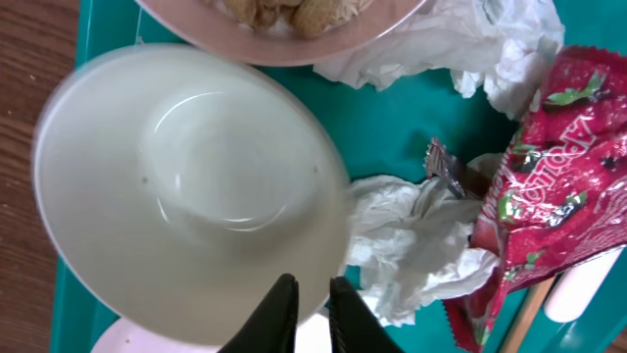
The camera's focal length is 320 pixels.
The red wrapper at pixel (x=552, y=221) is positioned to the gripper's right.
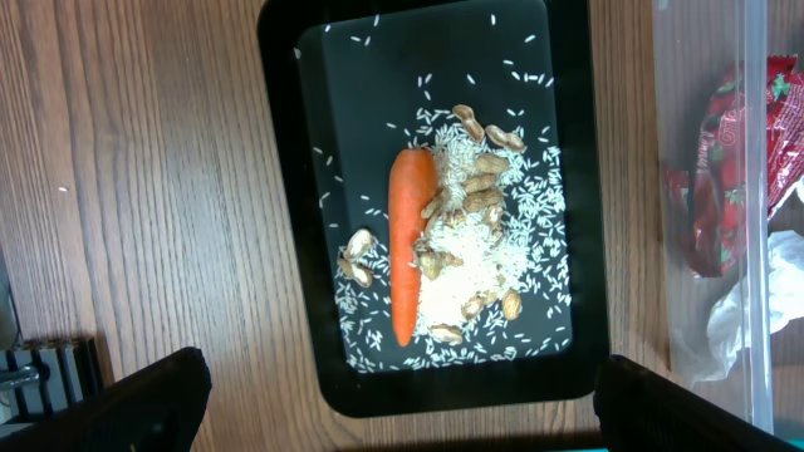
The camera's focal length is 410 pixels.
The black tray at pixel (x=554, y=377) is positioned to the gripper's right.
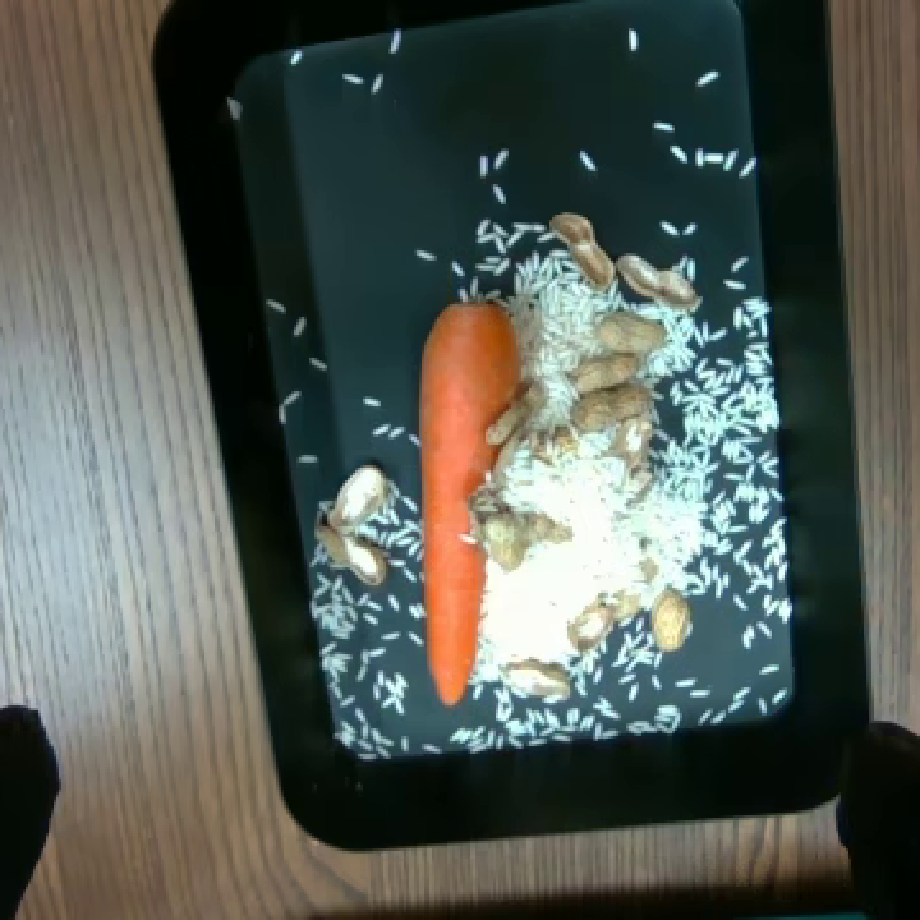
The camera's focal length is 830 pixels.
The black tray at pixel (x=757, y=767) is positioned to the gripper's right.
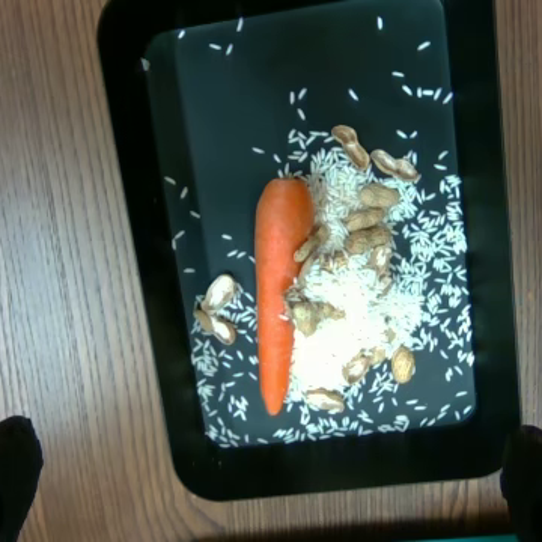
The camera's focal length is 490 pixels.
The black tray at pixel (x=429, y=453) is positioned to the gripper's right.
